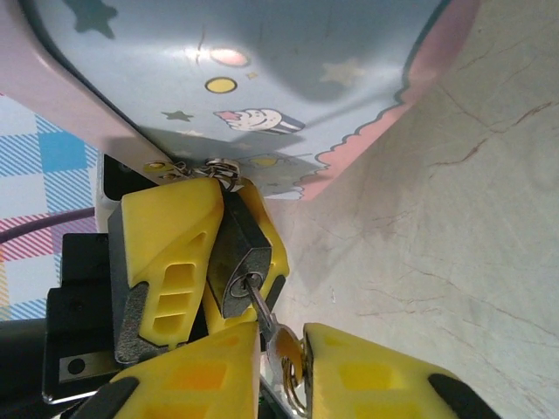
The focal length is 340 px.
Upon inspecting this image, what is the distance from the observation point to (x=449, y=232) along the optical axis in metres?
0.143

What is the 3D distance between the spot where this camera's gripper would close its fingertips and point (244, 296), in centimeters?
2.3

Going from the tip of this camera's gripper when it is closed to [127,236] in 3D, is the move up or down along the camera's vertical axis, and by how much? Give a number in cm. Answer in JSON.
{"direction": "up", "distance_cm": 2.7}

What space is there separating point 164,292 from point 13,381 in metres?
0.128

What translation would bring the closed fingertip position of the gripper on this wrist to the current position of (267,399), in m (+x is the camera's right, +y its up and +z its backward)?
(-0.012, -0.231, -0.387)

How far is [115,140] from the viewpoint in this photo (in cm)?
9.4

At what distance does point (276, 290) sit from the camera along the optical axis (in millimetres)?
133

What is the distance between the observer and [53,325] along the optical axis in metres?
0.136

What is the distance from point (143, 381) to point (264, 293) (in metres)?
0.069

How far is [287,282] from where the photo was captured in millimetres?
350

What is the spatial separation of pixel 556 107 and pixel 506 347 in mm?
85

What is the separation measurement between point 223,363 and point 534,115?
0.376ft

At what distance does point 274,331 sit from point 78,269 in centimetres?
10.2

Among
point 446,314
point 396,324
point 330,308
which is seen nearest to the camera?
point 446,314

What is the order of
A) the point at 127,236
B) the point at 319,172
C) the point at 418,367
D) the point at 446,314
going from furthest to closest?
the point at 446,314 → the point at 319,172 → the point at 127,236 → the point at 418,367

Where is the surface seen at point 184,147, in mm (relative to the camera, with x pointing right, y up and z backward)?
(-27, 19, -103)

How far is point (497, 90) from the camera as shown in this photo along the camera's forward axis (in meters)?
0.114

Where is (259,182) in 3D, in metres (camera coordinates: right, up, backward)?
(-0.006, 0.011, -0.141)

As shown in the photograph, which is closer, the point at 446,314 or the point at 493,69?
the point at 493,69

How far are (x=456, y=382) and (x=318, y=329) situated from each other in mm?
31

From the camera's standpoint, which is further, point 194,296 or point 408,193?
point 408,193

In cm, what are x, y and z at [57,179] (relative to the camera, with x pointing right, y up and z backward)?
(-46.8, 6.7, -73.0)

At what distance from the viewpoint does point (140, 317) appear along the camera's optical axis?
109 mm

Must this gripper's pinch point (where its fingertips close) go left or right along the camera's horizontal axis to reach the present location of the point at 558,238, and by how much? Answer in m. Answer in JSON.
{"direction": "right", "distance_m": 0.085}

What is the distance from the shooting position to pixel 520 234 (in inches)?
4.52

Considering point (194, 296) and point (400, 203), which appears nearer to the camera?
point (194, 296)

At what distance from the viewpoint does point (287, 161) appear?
113mm
